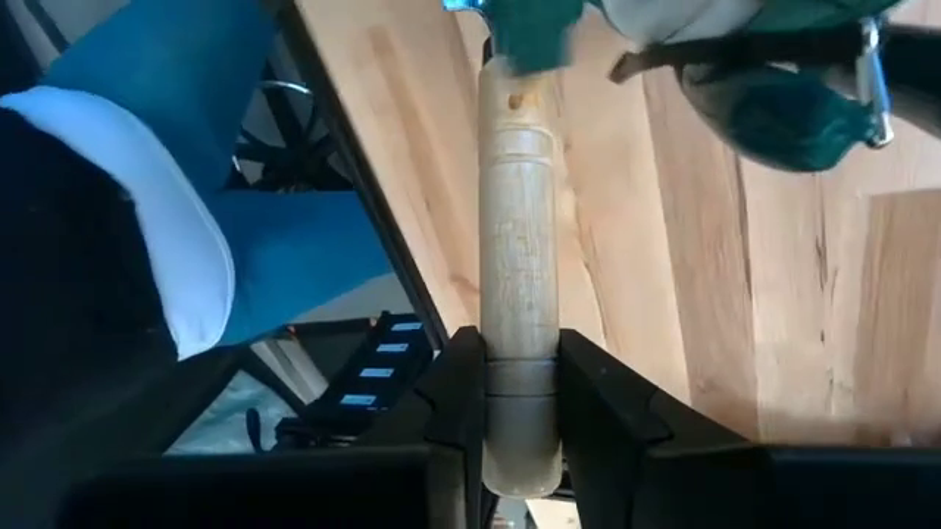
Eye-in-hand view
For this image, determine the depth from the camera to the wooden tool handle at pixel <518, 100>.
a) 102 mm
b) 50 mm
a)
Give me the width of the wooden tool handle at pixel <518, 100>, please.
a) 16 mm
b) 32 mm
a)
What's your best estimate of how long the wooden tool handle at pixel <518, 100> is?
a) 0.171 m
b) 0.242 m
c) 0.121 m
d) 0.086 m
d)
